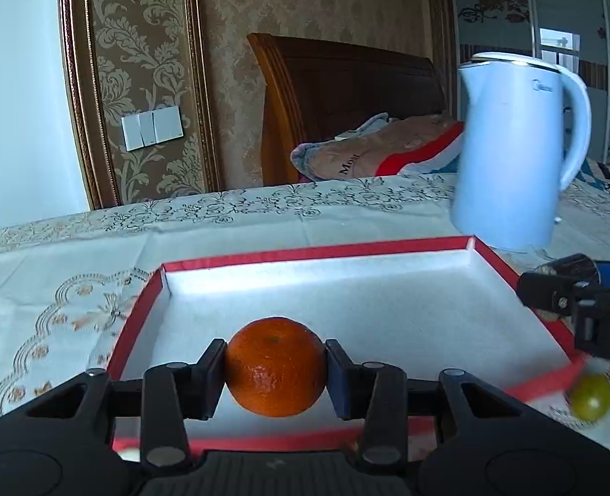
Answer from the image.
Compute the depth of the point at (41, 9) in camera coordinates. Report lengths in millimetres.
The range from the camera to the point at (41, 9) is 548 millimetres.
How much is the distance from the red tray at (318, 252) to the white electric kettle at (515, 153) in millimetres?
The vector from the red tray at (318, 252) to the white electric kettle at (515, 153) has a length of 260 millimetres.
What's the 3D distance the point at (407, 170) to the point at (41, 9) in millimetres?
The segment joining the point at (407, 170) and the point at (41, 9) has a length of 1090 millimetres.
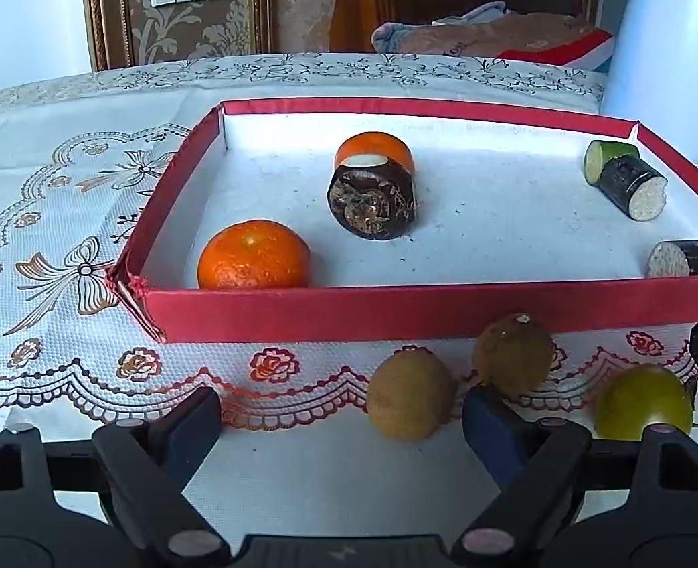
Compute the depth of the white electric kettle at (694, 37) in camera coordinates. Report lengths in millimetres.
The range from the camera to the white electric kettle at (694, 37) is 321 millimetres.
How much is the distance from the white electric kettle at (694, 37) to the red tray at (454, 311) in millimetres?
The vector from the white electric kettle at (694, 37) to the red tray at (454, 311) has a length of 375 millimetres.
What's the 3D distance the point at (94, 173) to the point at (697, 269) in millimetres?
The segment joining the point at (94, 173) and the point at (697, 269) has a length of 359 millimetres.
